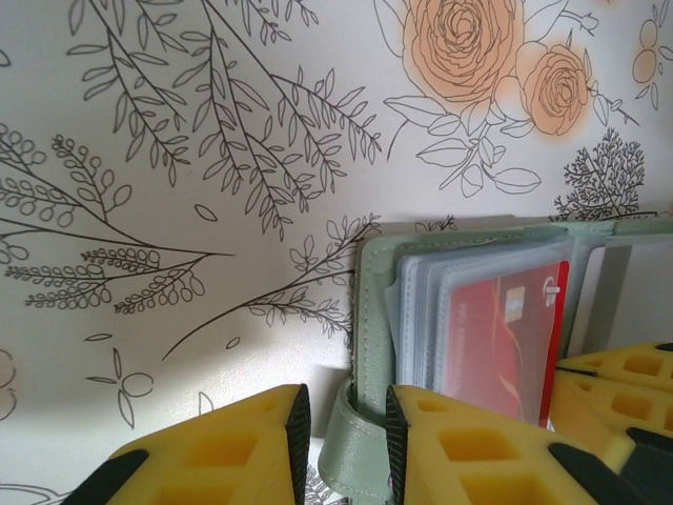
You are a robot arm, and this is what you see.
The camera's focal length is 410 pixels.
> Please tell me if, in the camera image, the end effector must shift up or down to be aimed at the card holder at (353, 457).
Down
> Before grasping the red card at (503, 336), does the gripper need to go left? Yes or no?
No
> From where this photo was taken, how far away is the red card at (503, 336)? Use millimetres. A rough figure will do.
Around 125 millimetres
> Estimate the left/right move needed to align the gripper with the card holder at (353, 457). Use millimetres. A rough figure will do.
2 millimetres right
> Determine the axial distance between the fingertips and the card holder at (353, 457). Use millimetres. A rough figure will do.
Around 9 millimetres
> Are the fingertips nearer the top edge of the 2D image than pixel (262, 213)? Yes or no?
No
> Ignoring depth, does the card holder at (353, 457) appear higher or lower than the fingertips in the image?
Lower
